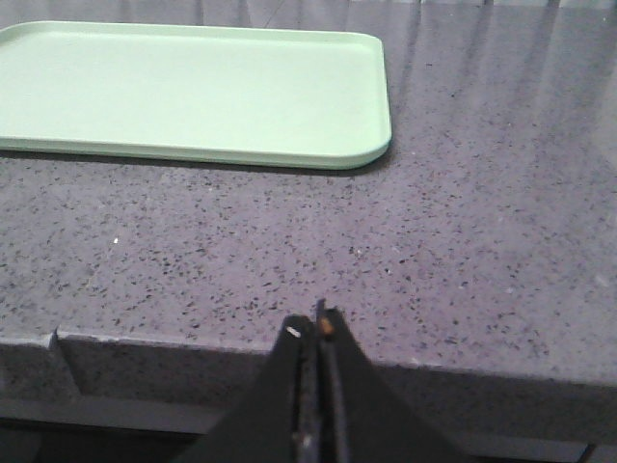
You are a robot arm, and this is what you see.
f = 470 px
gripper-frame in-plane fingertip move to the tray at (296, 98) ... 1 cm left, 3 cm up
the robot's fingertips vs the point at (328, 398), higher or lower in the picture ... higher
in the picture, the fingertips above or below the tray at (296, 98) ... below
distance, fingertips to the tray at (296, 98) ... 28 cm
